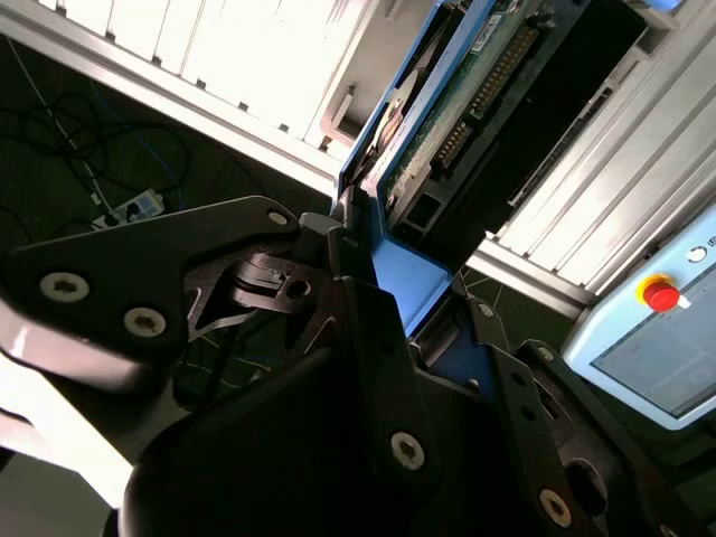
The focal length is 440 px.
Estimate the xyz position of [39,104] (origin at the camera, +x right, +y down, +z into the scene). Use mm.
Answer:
(-870, -445, 1202)

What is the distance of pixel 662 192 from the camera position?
0.43 meters

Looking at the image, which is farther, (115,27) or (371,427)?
(115,27)

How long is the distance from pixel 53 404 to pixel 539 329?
66.51 inches

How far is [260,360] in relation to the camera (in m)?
1.62

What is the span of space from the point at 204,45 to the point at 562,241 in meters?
0.39

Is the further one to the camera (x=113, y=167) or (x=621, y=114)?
(x=113, y=167)

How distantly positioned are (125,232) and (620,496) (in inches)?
4.33

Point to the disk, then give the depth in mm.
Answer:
[448, 124], 127 mm

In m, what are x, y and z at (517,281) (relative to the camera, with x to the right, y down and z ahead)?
(0.177, 0.017, 0.486)

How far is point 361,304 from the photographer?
0.299 feet

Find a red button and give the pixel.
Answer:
[660, 295]

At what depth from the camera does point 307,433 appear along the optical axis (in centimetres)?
6.9

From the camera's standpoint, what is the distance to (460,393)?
0.09m

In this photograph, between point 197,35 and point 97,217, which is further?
point 97,217

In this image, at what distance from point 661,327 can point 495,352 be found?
475mm

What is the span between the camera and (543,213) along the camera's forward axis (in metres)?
0.45

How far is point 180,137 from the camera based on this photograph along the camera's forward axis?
1.25m

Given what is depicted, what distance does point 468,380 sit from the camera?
0.340 ft
